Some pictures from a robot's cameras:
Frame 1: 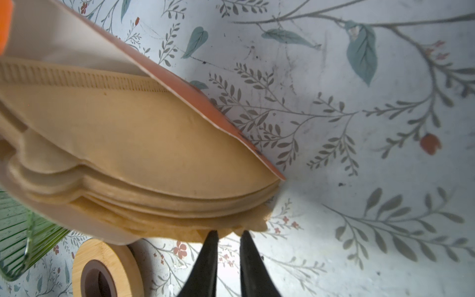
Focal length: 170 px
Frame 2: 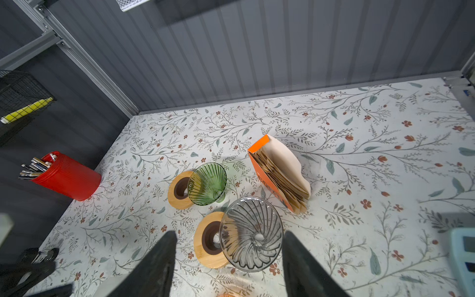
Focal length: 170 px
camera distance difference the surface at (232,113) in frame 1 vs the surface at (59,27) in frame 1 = 6.9 centimetres
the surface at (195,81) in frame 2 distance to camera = 65.6 centimetres
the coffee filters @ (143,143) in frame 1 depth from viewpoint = 8.0 centimetres
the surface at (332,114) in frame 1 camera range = 10.9 centimetres
